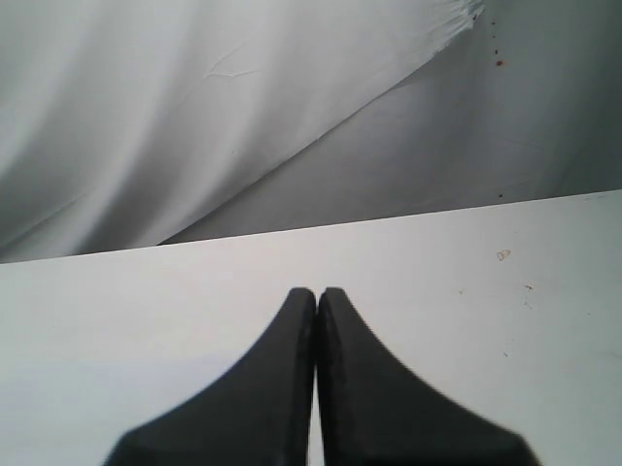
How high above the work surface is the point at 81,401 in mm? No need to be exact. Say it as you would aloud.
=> Zero millimetres.
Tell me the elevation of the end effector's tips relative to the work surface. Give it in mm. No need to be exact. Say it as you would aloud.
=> Two hundred seventeen millimetres.
